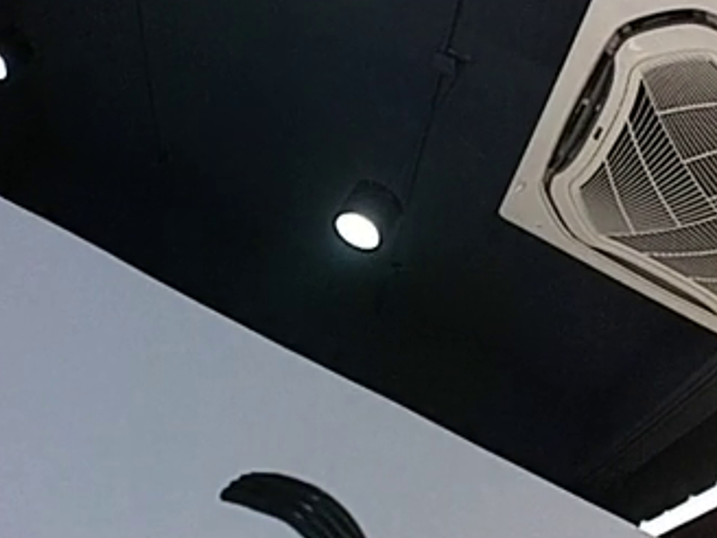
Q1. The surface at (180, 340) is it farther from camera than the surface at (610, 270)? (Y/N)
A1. N.

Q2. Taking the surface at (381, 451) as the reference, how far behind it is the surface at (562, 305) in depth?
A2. ~278 cm.

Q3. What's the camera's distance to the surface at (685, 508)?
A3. ~253 cm.

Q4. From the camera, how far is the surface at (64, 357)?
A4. ~49 cm.

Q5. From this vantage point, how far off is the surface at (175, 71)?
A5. ~327 cm.

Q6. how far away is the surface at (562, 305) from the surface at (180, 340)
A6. ~295 cm.

